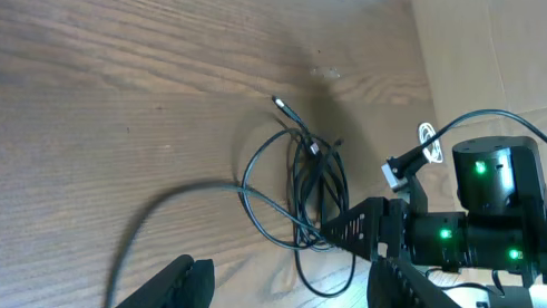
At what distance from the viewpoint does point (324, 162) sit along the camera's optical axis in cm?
51.1

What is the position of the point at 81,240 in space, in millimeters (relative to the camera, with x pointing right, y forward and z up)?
(-144, 279, -65)

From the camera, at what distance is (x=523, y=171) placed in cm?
29.0

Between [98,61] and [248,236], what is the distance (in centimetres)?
22.4

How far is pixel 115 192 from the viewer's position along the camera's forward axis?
30.4 centimetres

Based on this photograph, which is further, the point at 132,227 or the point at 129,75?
the point at 129,75

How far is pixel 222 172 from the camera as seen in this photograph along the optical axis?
1.271 feet

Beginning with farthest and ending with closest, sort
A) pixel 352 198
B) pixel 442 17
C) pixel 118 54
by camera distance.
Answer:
pixel 442 17
pixel 352 198
pixel 118 54

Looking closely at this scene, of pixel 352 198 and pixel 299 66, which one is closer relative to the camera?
pixel 299 66

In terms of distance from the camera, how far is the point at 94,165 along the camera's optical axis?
29.6cm

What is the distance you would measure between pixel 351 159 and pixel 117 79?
14.81 inches

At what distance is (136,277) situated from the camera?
304 mm

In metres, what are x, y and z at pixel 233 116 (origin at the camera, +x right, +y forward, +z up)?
(-0.045, 0.414, 0.042)

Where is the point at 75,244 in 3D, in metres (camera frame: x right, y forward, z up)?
(-0.147, 0.276, -0.067)

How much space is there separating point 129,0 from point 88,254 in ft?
0.755

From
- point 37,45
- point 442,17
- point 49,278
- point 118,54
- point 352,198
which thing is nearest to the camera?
point 49,278

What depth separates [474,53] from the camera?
0.851 m

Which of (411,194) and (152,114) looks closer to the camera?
(152,114)

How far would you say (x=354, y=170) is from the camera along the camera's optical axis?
1.915 feet

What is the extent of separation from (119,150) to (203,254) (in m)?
0.125

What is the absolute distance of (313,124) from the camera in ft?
1.718

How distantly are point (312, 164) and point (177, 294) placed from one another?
43.5cm

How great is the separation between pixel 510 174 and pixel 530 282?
0.095 m
